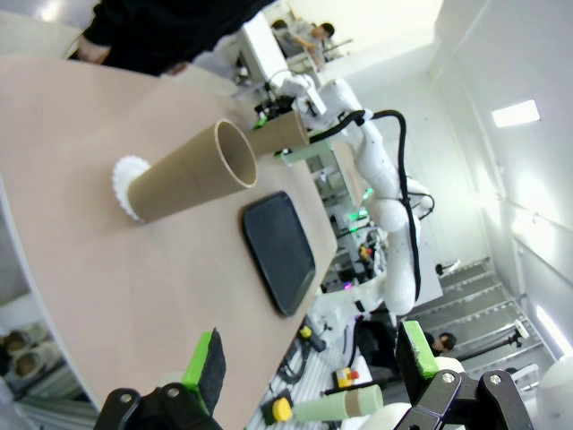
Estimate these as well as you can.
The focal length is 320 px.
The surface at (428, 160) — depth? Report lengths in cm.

500.7 cm

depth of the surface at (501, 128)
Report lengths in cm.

325.7 cm

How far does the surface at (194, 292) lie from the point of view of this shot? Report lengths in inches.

18.2 in

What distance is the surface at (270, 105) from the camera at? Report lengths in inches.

31.2 in

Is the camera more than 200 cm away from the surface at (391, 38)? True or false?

True

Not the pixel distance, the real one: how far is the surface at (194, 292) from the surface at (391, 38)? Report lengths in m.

4.355 m

